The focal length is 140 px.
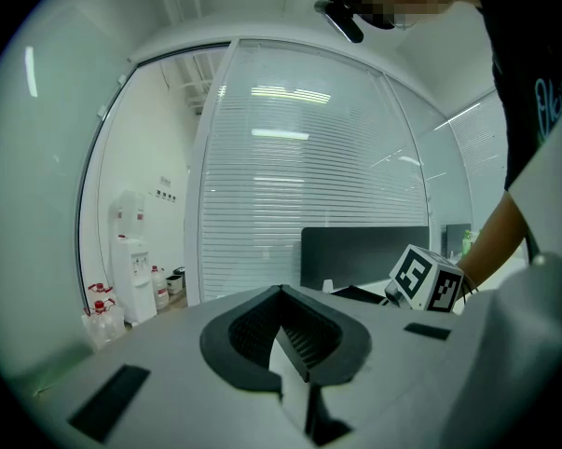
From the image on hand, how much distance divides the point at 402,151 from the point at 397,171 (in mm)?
181

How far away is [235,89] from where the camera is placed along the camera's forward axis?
1.655 ft

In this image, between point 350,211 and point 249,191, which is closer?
point 249,191

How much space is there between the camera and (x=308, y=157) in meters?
0.538

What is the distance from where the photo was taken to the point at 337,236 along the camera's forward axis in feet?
1.659

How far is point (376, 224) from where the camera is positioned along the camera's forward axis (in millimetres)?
571

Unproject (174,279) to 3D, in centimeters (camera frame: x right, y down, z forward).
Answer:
(-148.5, 80.2, 163.1)

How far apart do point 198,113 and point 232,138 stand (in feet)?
9.921

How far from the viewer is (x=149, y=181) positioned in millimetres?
1324

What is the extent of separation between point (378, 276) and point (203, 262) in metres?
0.721

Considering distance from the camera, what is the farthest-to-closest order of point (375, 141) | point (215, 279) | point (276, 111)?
point (375, 141)
point (276, 111)
point (215, 279)

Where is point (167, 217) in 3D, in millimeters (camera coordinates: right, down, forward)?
(-1713, -87, 1766)

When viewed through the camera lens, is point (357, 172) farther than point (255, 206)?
Yes

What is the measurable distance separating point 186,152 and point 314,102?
2629 millimetres

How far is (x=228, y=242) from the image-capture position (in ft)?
1.593

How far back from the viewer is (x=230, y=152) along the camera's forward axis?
495 millimetres

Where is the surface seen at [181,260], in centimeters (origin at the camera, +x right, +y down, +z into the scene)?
(-172.7, 64.5, 210.6)

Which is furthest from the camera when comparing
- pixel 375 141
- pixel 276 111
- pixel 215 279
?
pixel 375 141

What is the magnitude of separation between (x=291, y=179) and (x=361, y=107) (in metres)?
0.674

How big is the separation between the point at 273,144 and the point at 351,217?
44.1cm

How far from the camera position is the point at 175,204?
1.978 metres

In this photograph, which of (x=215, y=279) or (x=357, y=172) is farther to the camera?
(x=357, y=172)

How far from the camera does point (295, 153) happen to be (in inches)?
20.90
